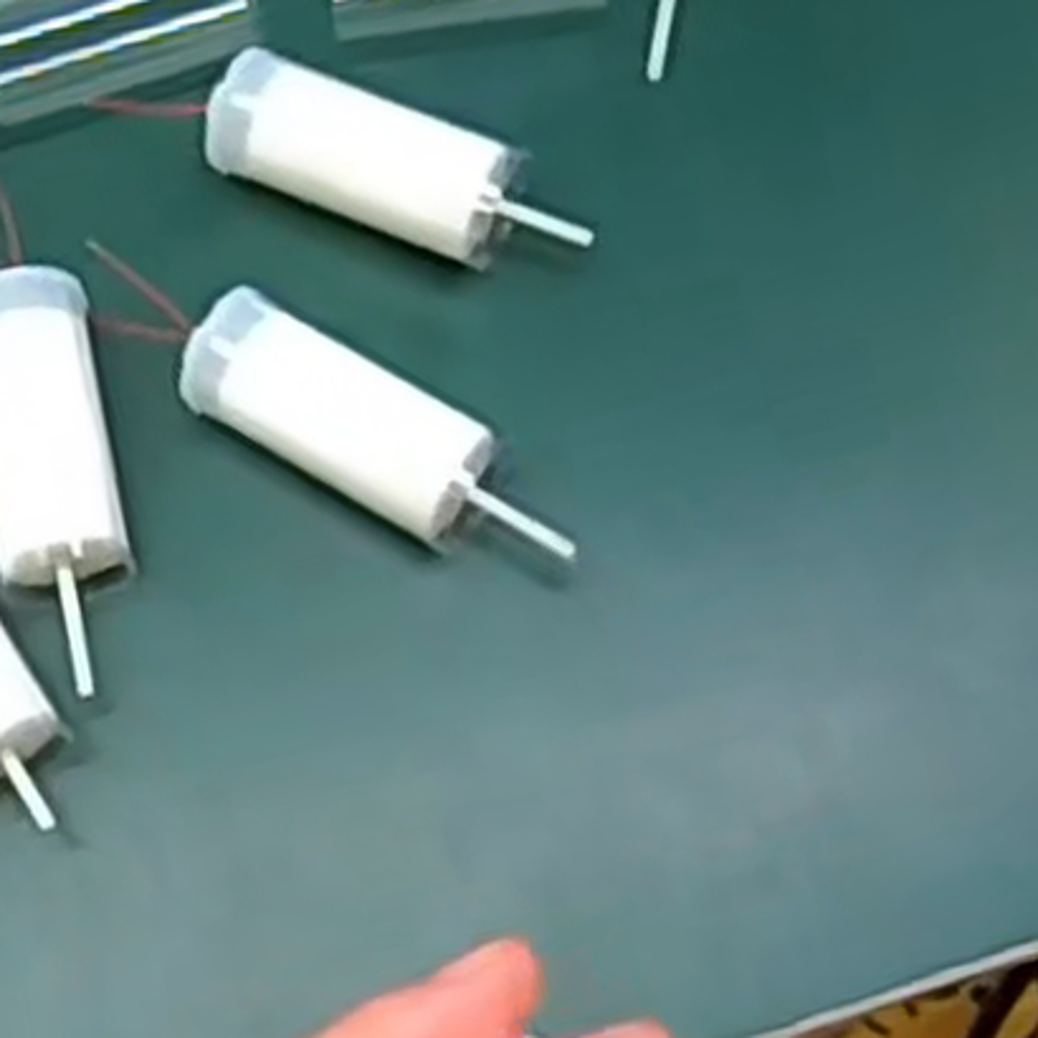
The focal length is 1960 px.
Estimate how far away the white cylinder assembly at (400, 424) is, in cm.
30.9
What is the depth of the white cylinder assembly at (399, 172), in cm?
32.5
